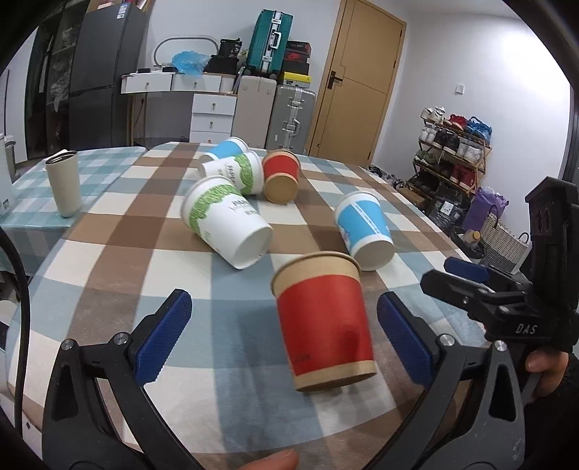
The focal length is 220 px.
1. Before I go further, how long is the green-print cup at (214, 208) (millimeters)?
102
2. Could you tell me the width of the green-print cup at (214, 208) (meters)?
0.058
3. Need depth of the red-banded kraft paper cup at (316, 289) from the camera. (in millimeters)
135
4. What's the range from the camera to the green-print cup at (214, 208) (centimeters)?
20.4
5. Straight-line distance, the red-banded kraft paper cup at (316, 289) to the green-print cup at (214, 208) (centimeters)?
12.5
